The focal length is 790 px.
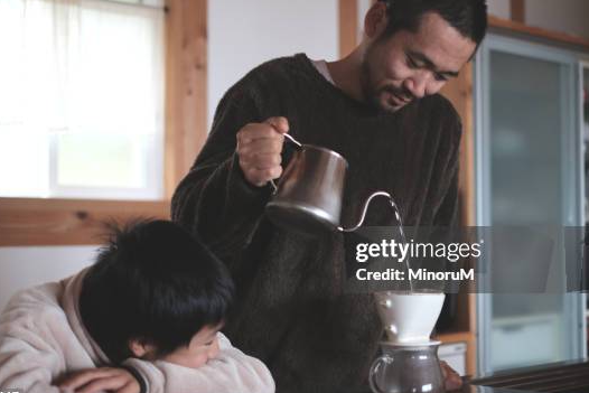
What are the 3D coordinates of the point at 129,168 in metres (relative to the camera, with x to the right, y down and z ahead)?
(-0.61, -0.10, 2.94)

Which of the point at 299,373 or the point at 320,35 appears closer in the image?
the point at 299,373

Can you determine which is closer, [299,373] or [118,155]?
[299,373]

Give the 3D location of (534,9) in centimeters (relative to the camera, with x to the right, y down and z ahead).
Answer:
(130, -101, 428)

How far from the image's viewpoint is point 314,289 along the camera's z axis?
1374 mm

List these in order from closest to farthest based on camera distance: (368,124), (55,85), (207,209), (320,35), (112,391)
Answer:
(112,391)
(207,209)
(368,124)
(55,85)
(320,35)

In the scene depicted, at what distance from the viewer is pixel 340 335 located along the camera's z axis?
4.59ft

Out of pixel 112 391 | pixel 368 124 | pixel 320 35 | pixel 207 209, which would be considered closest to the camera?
pixel 112 391

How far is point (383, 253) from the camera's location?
144cm

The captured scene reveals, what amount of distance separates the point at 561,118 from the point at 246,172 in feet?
10.00

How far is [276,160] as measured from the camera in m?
1.05

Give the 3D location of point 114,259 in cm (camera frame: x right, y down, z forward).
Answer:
(-23, 8, 102)

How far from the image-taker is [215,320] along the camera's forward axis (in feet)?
3.44

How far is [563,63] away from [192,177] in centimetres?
289

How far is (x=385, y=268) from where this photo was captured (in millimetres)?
1456

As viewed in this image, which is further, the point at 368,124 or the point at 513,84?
the point at 513,84

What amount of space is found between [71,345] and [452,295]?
242 centimetres

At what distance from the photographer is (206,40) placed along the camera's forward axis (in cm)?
296

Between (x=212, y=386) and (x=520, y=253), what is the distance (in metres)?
2.89

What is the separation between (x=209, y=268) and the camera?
3.44 feet

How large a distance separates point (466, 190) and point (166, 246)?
245 centimetres

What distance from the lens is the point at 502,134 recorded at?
366 centimetres

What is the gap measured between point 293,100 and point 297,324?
395mm
